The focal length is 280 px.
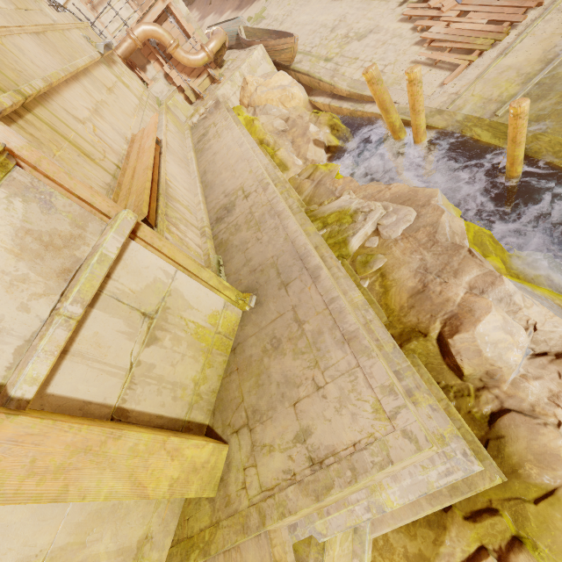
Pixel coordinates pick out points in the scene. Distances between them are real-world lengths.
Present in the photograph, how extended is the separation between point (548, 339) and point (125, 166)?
6880 mm

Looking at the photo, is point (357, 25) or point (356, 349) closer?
point (356, 349)

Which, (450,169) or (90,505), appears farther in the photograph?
(450,169)

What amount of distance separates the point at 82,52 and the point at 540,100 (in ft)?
36.9

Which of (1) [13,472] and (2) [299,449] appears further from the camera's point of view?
(2) [299,449]

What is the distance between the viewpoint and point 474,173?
7402mm

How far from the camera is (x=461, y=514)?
2947 millimetres

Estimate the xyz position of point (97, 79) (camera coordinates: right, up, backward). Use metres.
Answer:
(-4.58, 5.05, -7.04)

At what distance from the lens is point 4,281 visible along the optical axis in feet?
6.93

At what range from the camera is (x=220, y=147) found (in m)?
8.22

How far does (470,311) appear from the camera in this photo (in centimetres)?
362

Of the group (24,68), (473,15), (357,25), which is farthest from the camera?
(357,25)

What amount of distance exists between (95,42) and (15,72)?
598 centimetres

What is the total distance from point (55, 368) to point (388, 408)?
9.21ft

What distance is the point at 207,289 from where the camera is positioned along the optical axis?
3.64 metres

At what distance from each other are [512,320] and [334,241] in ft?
9.91

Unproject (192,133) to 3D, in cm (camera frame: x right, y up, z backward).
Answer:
(-343, 575, -1092)

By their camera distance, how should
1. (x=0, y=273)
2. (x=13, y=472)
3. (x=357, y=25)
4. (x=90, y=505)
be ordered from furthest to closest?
(x=357, y=25)
(x=90, y=505)
(x=0, y=273)
(x=13, y=472)

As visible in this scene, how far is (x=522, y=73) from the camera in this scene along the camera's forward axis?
22.6ft

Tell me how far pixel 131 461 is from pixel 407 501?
234cm

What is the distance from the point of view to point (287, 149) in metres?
9.88

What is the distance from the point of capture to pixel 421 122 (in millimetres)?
7180

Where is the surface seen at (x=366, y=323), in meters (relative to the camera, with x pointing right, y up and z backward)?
(1.03, -0.51, -3.38)
